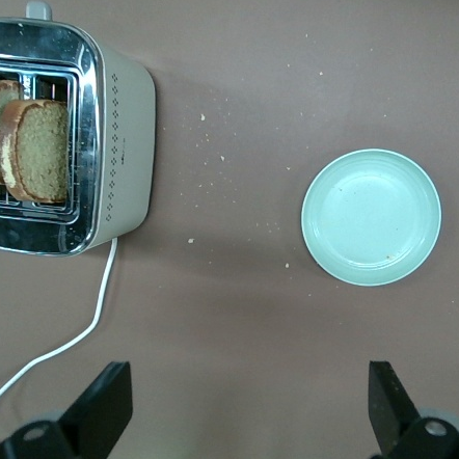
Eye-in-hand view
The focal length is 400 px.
(1) fingers to the bread at column 34, row 125 how far
(in inches) Just the number.
Solution: 14.2
(2) Robot, is the toaster at column 57, row 62 under 8.6 inches from your finger tips? Yes or no?
Solution: no
